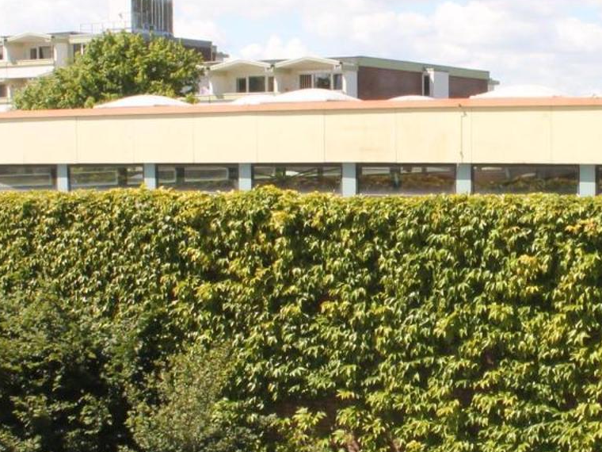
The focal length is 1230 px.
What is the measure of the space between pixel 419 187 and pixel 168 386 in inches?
479

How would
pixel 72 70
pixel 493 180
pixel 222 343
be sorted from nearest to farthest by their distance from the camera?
pixel 222 343
pixel 493 180
pixel 72 70

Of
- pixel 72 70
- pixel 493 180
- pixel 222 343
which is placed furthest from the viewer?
pixel 72 70

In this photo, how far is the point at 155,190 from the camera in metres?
13.4

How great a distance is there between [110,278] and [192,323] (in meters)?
1.20

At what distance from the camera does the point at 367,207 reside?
1162 centimetres

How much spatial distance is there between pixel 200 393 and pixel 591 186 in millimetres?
11389

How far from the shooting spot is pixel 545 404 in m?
10.5

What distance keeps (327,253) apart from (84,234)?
3226 millimetres

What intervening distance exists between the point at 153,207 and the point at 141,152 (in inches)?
551

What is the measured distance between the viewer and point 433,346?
36.6 ft

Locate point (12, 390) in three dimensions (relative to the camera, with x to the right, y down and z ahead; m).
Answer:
(-2.88, 1.66, 12.83)

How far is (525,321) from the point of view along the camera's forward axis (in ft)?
34.6

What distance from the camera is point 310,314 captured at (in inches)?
474

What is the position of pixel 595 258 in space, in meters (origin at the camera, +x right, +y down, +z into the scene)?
(2.46, 0.26, 10.15)

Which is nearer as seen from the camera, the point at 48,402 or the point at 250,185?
the point at 48,402

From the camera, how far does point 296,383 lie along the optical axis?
12.1 m

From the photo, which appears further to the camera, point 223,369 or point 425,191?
point 425,191

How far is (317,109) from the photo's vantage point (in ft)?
81.1

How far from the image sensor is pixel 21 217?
14355 mm

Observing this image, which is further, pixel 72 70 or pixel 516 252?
pixel 72 70

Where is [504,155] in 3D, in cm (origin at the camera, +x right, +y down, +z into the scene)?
(370, -130, 2232)

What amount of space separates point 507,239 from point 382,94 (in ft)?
171
